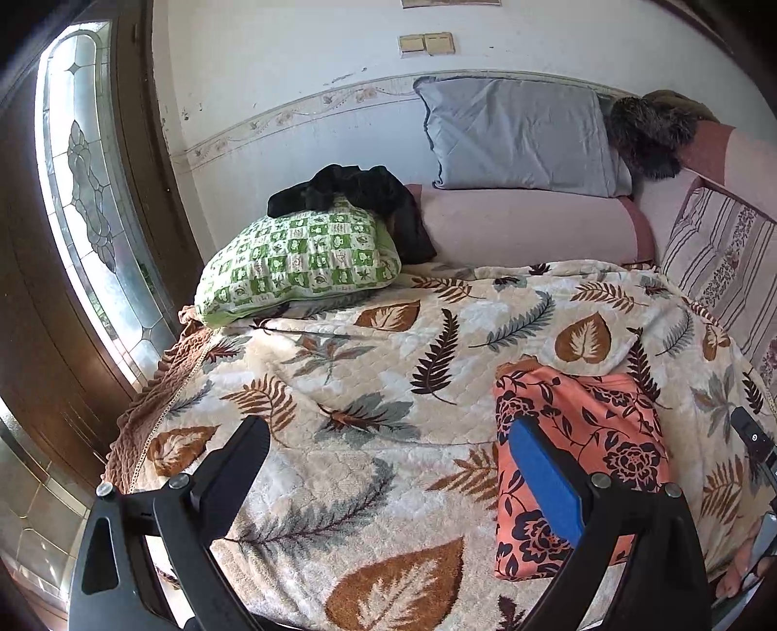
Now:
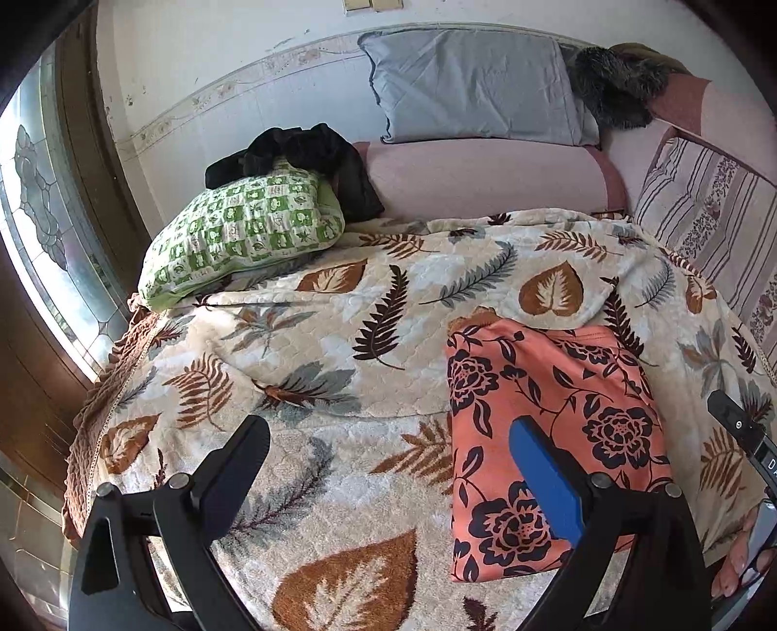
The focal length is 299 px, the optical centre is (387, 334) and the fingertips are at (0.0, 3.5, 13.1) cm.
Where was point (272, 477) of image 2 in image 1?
[337, 490]
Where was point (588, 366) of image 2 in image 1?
[611, 408]
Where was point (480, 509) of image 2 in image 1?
[521, 517]
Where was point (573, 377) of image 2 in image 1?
[598, 416]
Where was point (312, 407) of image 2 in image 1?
[376, 432]
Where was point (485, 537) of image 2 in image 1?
[525, 539]
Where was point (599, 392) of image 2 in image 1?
[618, 430]
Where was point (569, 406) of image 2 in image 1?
[594, 440]
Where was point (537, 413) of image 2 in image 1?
[568, 445]
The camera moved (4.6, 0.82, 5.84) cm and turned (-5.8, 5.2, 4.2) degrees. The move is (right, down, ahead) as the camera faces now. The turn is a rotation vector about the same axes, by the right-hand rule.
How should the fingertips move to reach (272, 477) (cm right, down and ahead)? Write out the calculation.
In image 1: (337, 490)
Lens distortion: too large to triangulate
Estimated depth ~ 27.8 cm
Right of the camera ~ -12.4 cm
Down from the camera ~ 15.4 cm
From the fingertips = (right, down, depth) - fingertips = (-12.4, 15.4, 27.8) - (0.0, 3.5, 13.1) = (-12.4, 11.9, 14.7) cm
Would closing now pinch that exact spot? no
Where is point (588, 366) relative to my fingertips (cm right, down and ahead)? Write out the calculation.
In image 1: (611, 408)
Lens distortion: too large to triangulate
Estimated depth ~ 27.1 cm
Right of the camera ~ 22.0 cm
Down from the camera ~ 3.5 cm
From the fingertips = (right, down, depth) - fingertips = (22.0, 3.5, 27.1) - (0.0, 3.5, 13.1) = (22.0, 0.0, 14.0) cm
Would closing now pinch that exact spot? no
